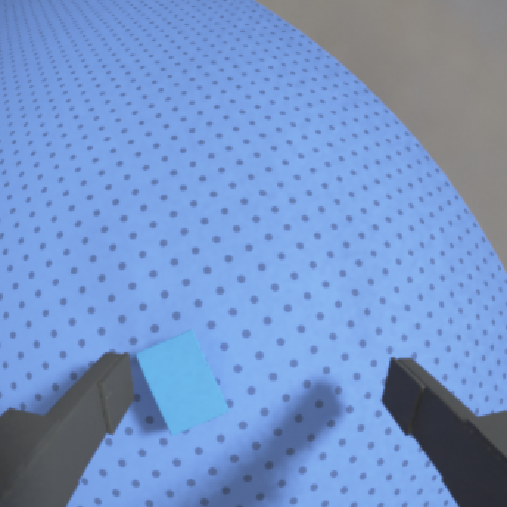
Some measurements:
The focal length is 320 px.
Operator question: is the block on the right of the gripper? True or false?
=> false
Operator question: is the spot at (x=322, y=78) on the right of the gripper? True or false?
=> true
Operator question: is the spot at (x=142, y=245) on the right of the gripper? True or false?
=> false
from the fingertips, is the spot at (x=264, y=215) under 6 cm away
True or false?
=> false
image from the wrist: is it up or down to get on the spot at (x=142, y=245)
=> up
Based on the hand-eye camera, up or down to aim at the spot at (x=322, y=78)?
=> up
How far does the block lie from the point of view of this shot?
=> 12.4 cm
